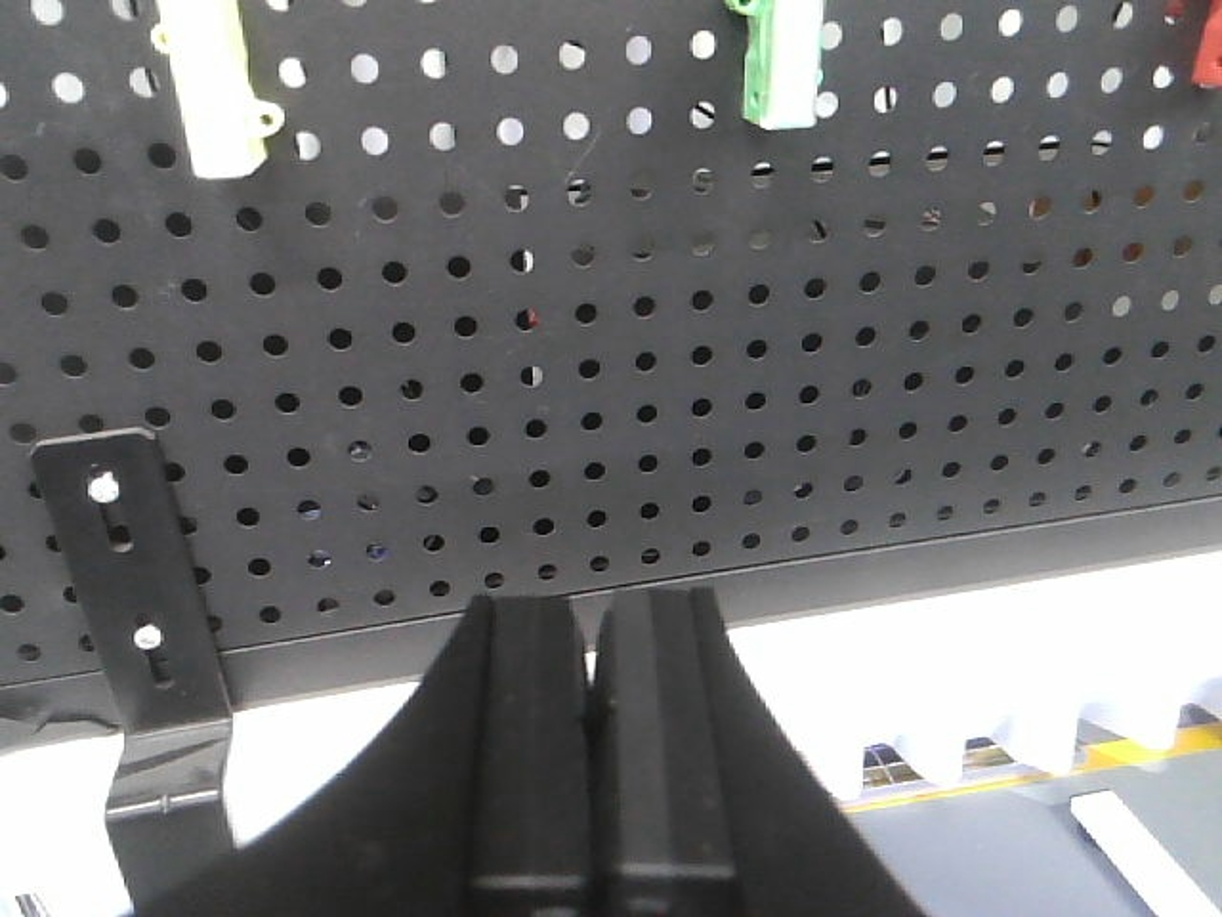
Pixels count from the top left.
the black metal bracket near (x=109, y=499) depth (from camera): 25.1 cm.
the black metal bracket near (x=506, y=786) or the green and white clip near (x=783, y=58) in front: The black metal bracket.
